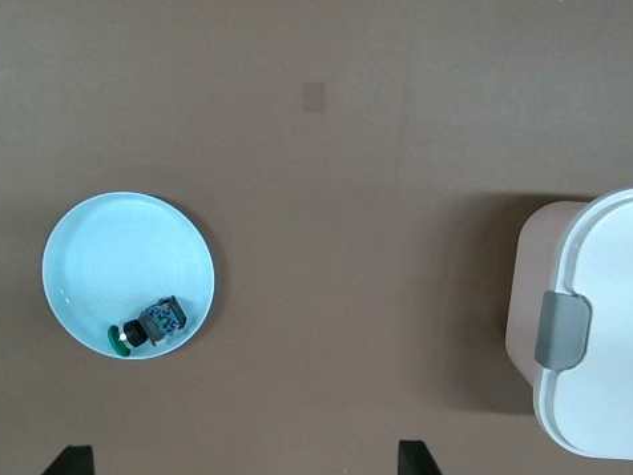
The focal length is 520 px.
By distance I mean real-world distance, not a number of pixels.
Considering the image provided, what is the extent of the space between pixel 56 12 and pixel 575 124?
54.4 centimetres

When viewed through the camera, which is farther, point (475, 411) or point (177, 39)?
point (475, 411)

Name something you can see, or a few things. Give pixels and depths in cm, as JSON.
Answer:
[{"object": "green knob", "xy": [158, 322], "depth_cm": 53.5}, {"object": "blue plate", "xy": [105, 254], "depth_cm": 54.9}]

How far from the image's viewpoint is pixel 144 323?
535mm

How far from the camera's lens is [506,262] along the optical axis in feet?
1.899

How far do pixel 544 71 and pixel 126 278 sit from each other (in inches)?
19.34

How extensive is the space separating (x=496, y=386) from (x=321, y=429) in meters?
0.210

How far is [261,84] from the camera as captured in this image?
0.532 m

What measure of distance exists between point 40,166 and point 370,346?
40.9cm

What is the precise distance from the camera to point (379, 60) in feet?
1.758

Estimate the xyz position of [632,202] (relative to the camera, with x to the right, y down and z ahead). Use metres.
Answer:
(0.249, -0.027, 0.424)

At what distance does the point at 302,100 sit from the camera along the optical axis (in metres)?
0.537

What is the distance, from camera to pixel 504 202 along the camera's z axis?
568 mm

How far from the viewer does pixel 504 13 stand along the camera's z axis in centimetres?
53.7

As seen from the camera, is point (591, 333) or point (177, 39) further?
point (177, 39)

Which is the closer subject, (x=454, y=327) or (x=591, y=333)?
(x=591, y=333)

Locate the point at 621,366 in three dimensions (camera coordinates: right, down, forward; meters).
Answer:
(0.259, 0.110, 0.450)

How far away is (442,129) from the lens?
0.551 metres
